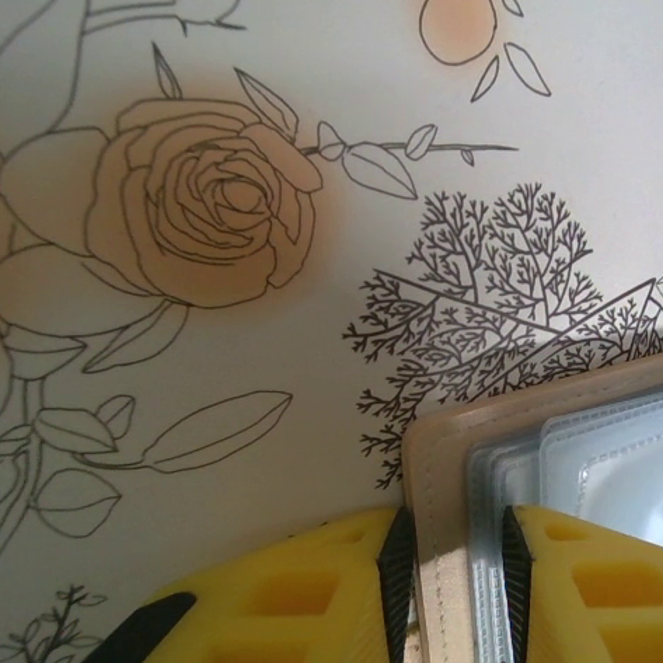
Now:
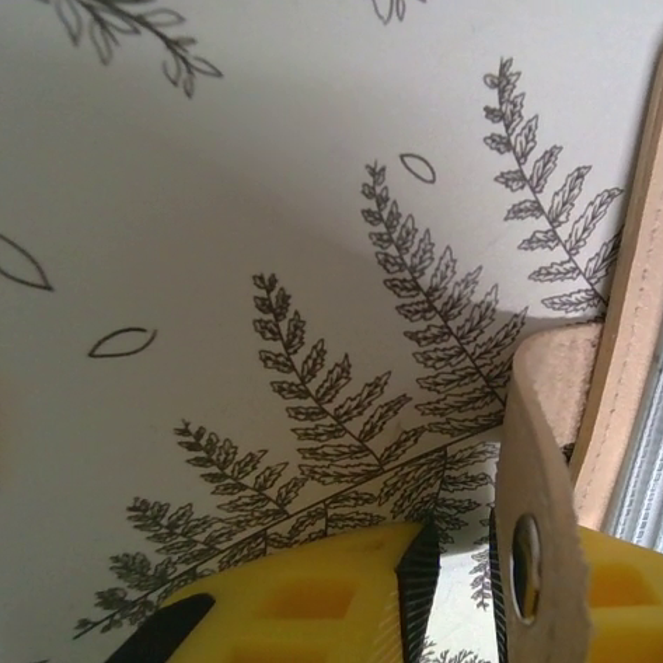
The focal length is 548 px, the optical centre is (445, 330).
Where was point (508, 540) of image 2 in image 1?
on the gripper
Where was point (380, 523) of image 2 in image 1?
on the gripper
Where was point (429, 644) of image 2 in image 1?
out of view
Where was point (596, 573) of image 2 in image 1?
on the gripper
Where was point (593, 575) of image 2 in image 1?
on the gripper
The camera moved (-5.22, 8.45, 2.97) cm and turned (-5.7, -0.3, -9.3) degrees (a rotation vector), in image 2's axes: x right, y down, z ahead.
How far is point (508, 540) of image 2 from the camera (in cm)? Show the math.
In image 1: it moves with the camera, so can't triangulate
Estimated depth: about 7.5 cm
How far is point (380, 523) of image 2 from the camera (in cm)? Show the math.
In image 1: it moves with the camera, so can't triangulate
Estimated depth: about 8.3 cm
